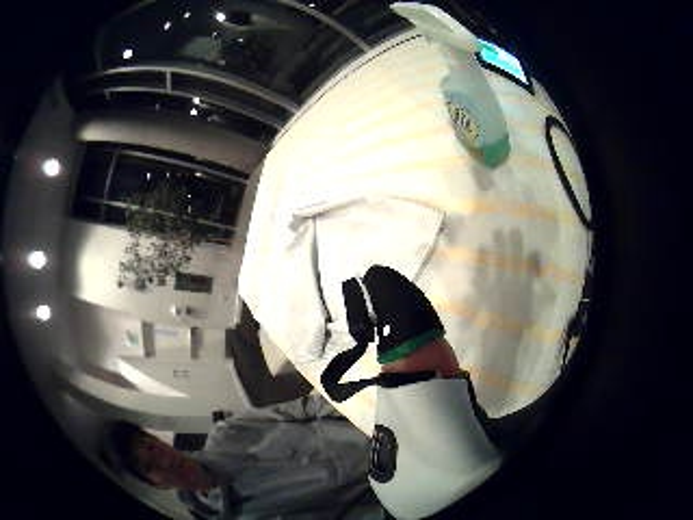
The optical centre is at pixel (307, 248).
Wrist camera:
Subtracting the depth of the spot at (334, 319) from that of the spot at (312, 170) gives 20.4 cm.
Between the spot at (312, 146) and the spot at (189, 293), the one that comes first in depth is the spot at (312, 146).
The distance from the camera to the spot at (165, 293) exceeds that to the spot at (315, 245) by 190.4 cm.
From the viewpoint of this photo, the spot at (317, 159) is 46.7 cm away.
The spot at (312, 170) lies at a distance from the spot at (334, 319) of about 41.2 cm.
